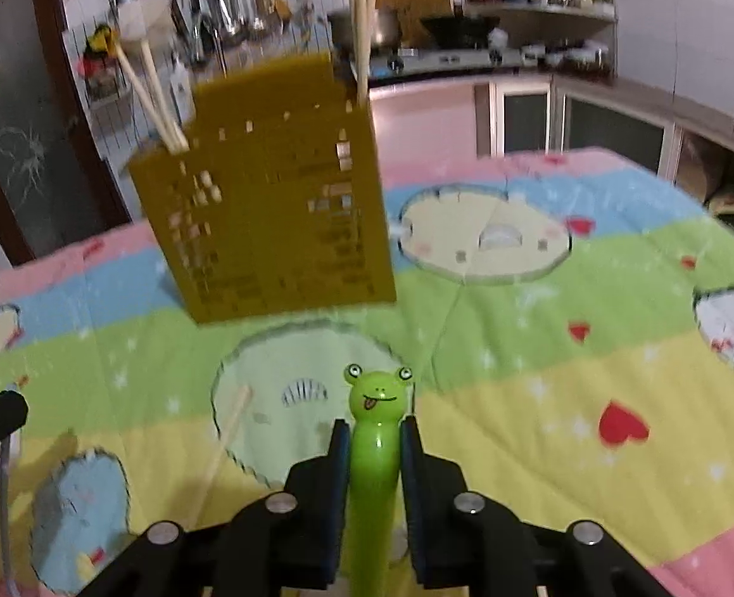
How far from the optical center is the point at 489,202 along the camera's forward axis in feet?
1.09

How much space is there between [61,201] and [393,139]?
1.38 meters

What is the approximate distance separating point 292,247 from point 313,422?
0.348 feet

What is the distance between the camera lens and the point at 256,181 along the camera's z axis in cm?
21.0

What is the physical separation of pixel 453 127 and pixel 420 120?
14.2cm

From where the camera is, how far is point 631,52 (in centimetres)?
124.8

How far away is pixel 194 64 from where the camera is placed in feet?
3.87

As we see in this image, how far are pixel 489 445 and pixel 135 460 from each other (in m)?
0.19

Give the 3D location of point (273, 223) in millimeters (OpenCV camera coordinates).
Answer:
(-55, -45, 226)

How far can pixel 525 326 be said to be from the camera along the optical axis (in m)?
0.21

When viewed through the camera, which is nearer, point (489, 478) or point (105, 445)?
point (489, 478)

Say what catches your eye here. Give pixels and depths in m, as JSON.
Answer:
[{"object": "yellow holder", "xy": [270, 215], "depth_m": 0.223}, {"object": "green frog-handled utensil", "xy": [373, 450], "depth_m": 0.102}, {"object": "quilt-covered counter", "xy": [657, 367], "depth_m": 0.169}]

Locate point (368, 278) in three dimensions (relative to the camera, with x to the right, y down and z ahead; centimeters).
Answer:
(0.1, -1.3, 25.0)

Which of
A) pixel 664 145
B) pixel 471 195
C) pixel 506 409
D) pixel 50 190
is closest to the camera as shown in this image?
pixel 506 409

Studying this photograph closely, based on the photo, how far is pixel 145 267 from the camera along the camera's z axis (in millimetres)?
349

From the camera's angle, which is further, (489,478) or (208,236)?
(208,236)

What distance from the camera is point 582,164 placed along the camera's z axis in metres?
0.38

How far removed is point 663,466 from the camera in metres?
0.13
